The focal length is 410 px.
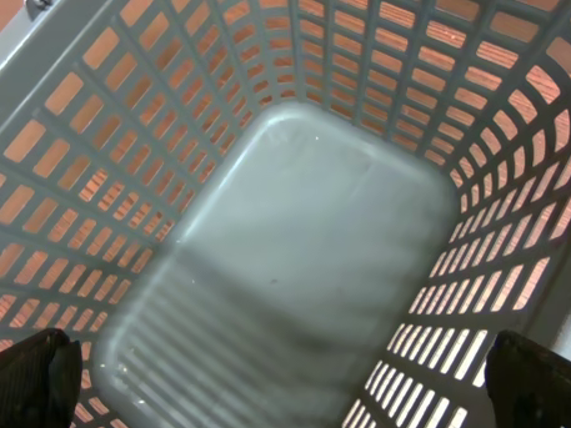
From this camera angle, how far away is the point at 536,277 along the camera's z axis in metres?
0.171

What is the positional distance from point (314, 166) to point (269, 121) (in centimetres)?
6.1

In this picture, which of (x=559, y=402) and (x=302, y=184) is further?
(x=302, y=184)

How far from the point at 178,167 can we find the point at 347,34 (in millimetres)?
163

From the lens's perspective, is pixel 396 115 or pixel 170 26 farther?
pixel 396 115

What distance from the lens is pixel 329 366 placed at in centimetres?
31.7

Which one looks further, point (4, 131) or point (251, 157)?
point (251, 157)

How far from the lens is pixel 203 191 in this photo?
0.365 meters

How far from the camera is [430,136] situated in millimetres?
318

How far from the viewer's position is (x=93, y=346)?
0.334 meters

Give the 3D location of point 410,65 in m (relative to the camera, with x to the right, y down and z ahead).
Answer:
(0.082, -0.098, 0.268)

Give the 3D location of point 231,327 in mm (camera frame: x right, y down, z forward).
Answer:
(-44, 93, 333)

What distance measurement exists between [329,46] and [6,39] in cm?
20.4

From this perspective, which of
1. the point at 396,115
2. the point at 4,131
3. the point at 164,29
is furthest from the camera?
the point at 396,115

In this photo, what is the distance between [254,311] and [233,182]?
0.379ft

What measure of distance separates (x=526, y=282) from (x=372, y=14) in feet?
0.576

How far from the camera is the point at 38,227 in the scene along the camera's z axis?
23.1 centimetres

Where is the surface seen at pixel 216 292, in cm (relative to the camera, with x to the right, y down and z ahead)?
(-5.8, 6.6, 34.2)

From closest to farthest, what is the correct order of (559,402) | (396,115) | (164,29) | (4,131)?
(559,402) → (4,131) → (164,29) → (396,115)

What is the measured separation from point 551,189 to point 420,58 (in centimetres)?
11.2

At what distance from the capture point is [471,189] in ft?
1.056

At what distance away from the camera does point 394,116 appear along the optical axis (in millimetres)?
322

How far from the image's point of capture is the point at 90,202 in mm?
258
